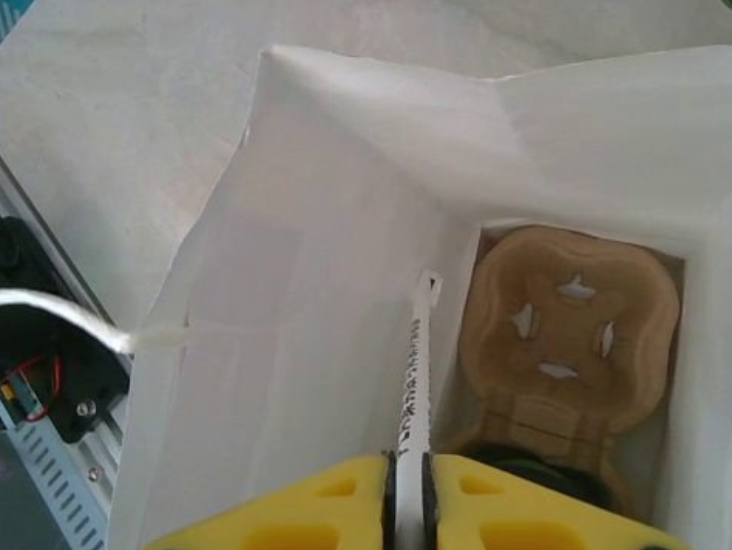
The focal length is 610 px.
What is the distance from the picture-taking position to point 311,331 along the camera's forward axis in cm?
19.5

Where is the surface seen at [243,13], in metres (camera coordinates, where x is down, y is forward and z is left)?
(-0.206, 0.475, 0.096)

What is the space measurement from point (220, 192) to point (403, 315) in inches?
5.45

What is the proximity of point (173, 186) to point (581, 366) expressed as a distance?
0.329 meters

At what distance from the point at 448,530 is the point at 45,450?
51.4 centimetres

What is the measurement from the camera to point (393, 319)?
10.03 inches

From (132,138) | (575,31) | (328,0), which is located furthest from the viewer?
(132,138)

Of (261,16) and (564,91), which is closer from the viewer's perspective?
(564,91)

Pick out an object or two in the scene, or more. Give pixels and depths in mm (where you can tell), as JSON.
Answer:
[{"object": "brown cardboard carrier", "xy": [570, 315], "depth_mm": 351}, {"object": "thin paper-wrapped stick", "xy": [411, 363]}, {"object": "open white bag", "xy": [329, 178], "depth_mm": 178}]

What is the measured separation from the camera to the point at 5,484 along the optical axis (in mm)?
507

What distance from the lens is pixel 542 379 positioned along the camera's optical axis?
345 millimetres

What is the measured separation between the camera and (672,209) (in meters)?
0.202

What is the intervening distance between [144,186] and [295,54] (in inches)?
15.53

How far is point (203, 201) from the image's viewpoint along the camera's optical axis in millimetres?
467

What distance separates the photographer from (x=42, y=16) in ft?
1.843

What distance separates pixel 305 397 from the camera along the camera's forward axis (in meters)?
0.201

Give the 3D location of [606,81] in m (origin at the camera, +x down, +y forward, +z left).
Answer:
(-0.036, 0.110, -0.045)

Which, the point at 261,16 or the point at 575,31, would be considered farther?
the point at 261,16
